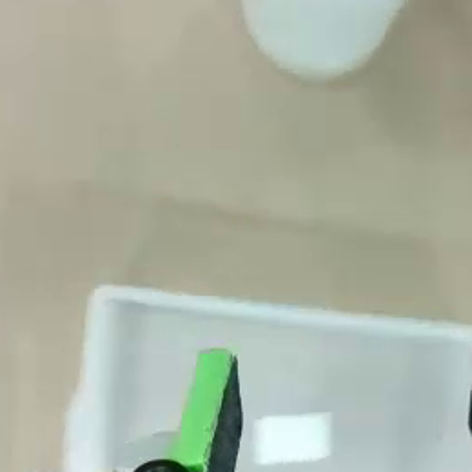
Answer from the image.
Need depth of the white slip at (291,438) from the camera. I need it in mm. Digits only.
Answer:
450
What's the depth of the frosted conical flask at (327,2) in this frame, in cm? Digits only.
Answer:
44.4
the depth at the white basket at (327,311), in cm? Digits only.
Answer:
45.6
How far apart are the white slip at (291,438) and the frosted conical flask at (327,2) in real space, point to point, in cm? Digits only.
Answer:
30.9
